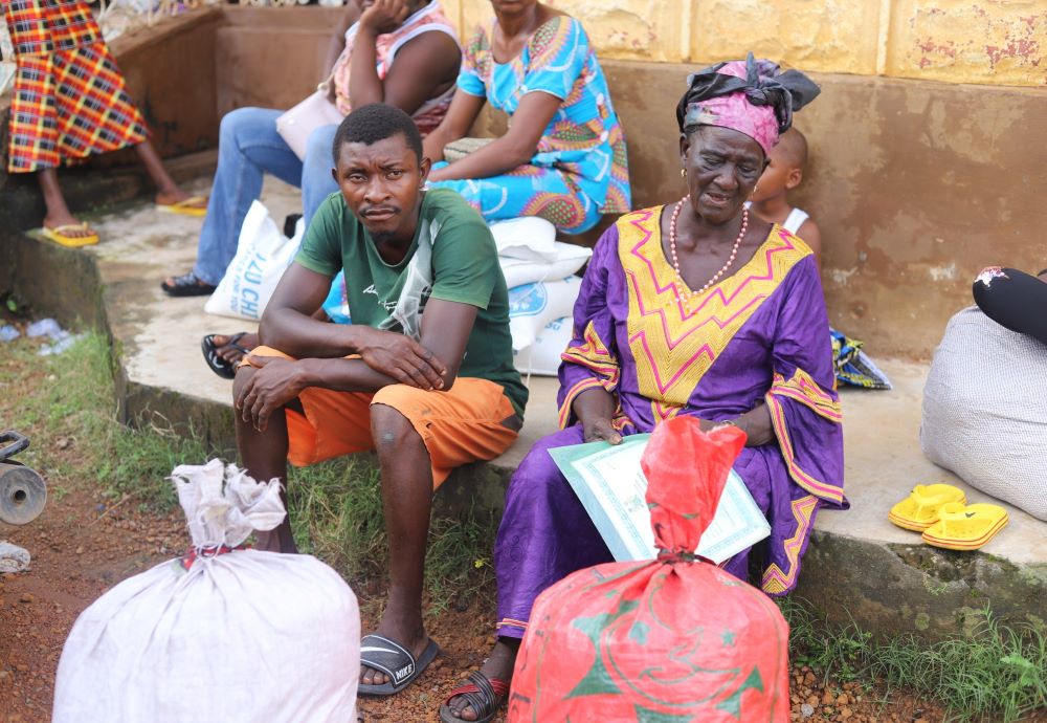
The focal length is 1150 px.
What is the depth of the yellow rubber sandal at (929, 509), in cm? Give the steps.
Endpoints: (895, 525), (954, 485)
Real size ≈ 18.6 cm
Size in pixels = √((954 − 895)² + (525 − 485)²) = 71 px
Depth = focal length × real size ÷ size in pixels = 1150 × 18.6 ÷ 71 = 301.3 cm
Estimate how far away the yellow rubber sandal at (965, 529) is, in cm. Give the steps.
Endpoints: (925, 529), (1003, 528)
Real size ≈ 19.4 cm
Size in pixels = √((1003 − 925)² + (529 − 528)²) = 78 px
Depth = focal length × real size ÷ size in pixels = 1150 × 19.4 ÷ 78 = 286.0 cm
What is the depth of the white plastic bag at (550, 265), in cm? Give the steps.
Endpoints: (501, 269), (591, 254)
Real size ≈ 32.5 cm
Size in pixels = √((591 − 501)² + (269 − 254)²) = 91 px
Depth = focal length × real size ÷ size in pixels = 1150 × 32.5 ÷ 91 = 410.7 cm
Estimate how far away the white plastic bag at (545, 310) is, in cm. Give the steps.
Endpoints: (580, 278), (514, 350)
Real size ≈ 34.7 cm
Size in pixels = √((580 − 514)² + (350 − 278)²) = 98 px
Depth = focal length × real size ÷ size in pixels = 1150 × 34.7 ÷ 98 = 407.2 cm
